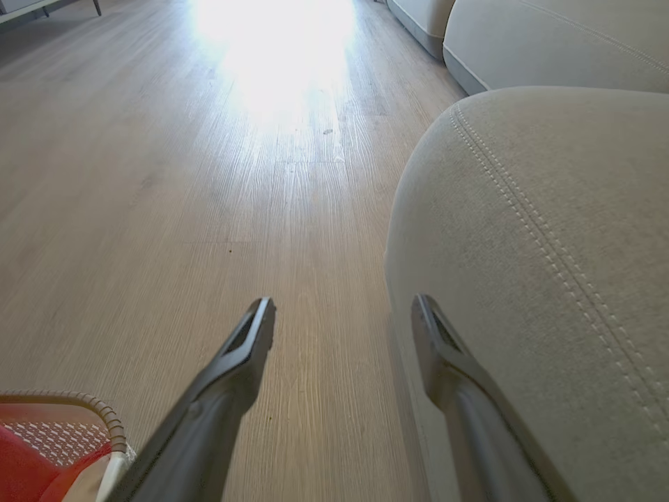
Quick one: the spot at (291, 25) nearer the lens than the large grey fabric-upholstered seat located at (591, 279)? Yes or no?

no

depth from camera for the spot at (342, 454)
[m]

approximately 0.41 metres

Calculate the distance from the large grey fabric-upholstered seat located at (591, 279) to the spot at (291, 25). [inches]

approximately 86 inches

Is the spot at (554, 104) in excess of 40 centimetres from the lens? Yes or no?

no

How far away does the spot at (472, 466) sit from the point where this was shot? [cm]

approximately 6 centimetres

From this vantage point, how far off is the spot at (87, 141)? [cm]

approximately 95 centimetres

